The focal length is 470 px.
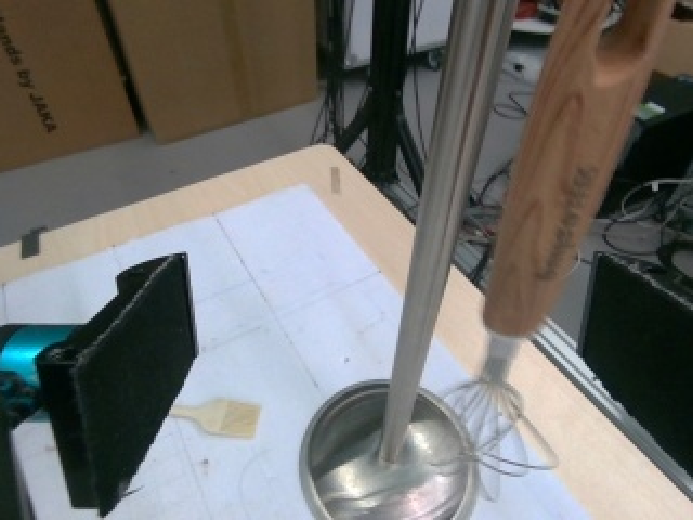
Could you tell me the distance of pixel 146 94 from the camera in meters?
1.70

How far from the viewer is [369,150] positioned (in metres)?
1.56

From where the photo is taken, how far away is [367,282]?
53.1 cm

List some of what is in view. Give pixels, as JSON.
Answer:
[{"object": "whisk", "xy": [557, 204]}]

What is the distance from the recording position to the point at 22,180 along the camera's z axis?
167.1 cm

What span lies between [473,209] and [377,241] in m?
1.04

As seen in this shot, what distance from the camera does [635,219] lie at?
1540 millimetres

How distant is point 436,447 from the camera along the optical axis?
394 mm

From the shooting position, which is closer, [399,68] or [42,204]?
[399,68]

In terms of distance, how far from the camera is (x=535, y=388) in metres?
0.45

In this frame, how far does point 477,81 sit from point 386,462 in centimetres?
32.2

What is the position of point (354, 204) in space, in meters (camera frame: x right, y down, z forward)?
(0.010, -0.075, 0.645)

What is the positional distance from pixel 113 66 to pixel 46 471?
1.67m

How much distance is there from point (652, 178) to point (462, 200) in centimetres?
162.2

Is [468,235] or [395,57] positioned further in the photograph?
[468,235]

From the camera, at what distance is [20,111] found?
161.2 centimetres

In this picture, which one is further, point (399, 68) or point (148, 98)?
point (148, 98)

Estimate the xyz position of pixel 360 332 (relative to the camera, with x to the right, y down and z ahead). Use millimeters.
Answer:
(14, 74, 484)
